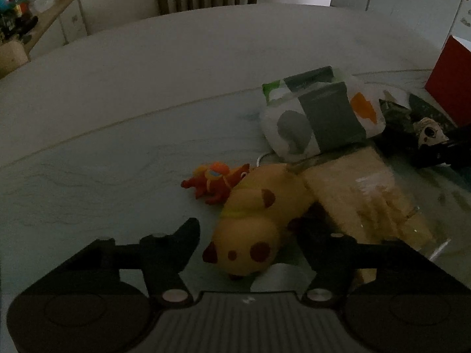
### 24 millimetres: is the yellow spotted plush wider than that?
Yes

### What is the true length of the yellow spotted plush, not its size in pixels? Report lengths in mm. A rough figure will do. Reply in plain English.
I'd put the yellow spotted plush at 70 millimetres.

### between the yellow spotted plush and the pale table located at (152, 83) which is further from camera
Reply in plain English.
That would be the pale table.

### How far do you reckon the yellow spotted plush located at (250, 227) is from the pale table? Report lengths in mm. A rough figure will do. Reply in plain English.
roughly 229 millimetres

